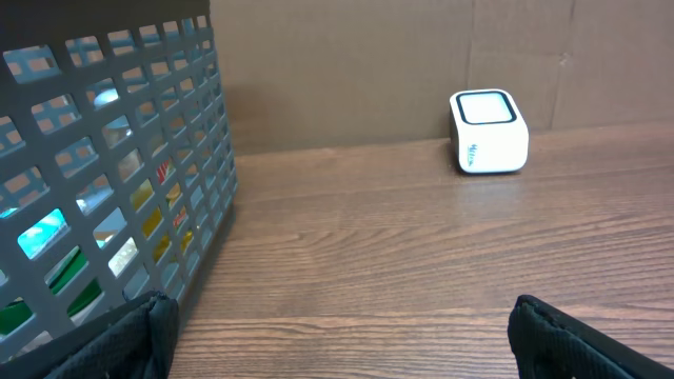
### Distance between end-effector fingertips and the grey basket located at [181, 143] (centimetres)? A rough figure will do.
24 centimetres

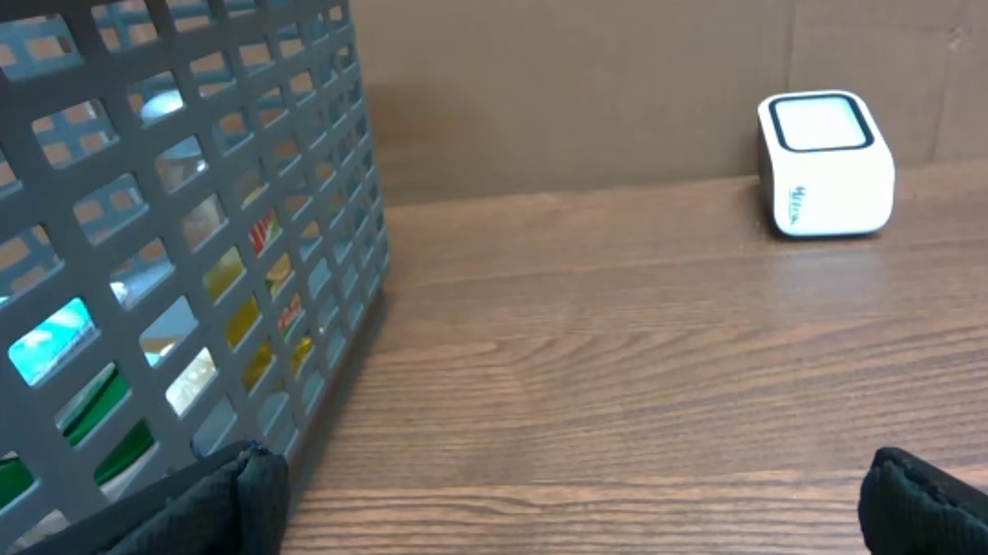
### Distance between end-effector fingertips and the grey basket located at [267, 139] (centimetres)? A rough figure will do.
23 centimetres

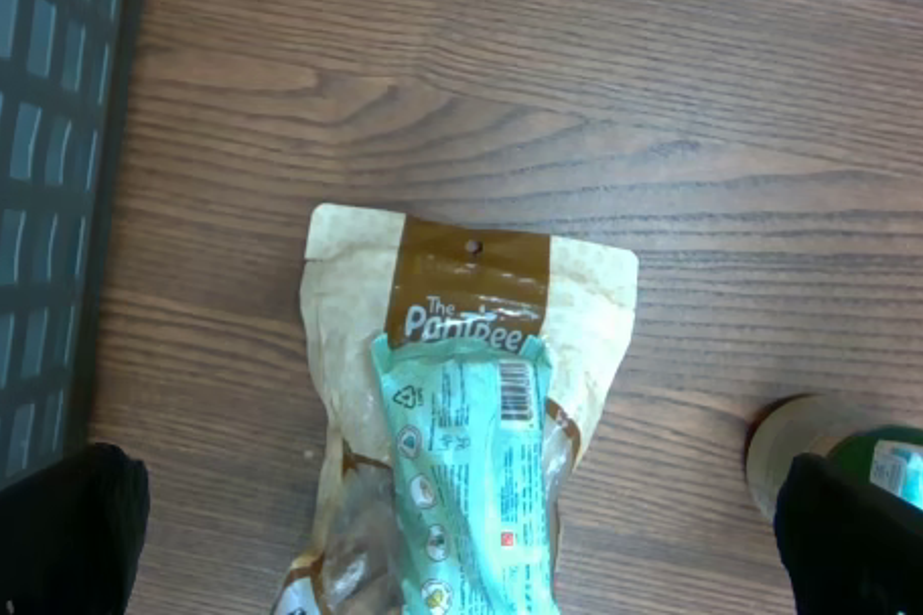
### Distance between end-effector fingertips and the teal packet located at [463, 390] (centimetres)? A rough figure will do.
17 centimetres

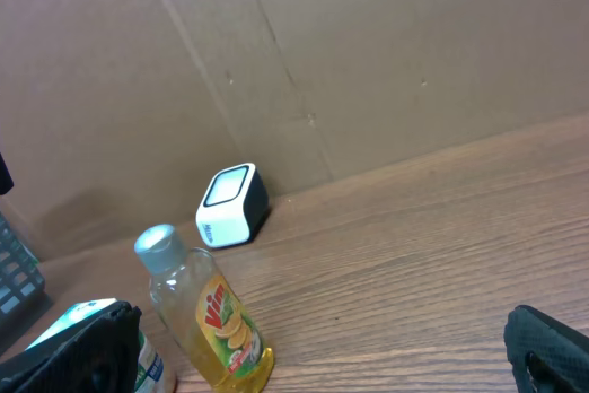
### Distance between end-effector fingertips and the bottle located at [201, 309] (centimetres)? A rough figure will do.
22 centimetres

